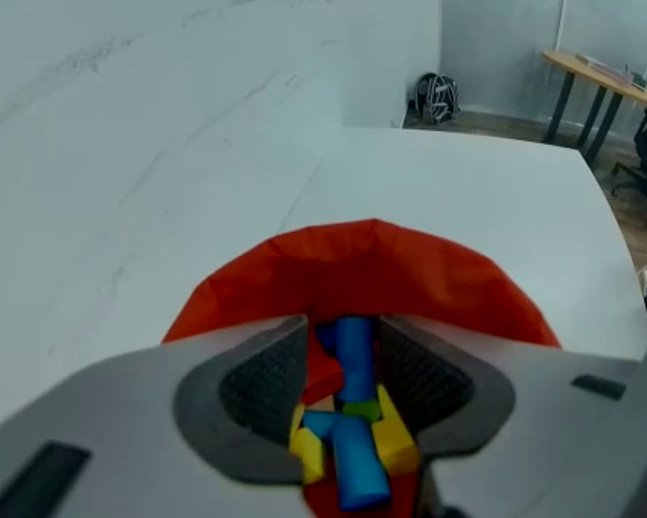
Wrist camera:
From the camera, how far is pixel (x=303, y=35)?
About 26.9 centimetres.
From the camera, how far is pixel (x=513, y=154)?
About 34.8 centimetres.
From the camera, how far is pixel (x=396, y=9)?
About 72.2 centimetres.
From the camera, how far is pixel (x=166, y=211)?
About 19.1 centimetres.
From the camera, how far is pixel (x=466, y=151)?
About 38.0 centimetres.
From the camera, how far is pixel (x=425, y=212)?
About 33.1 centimetres.
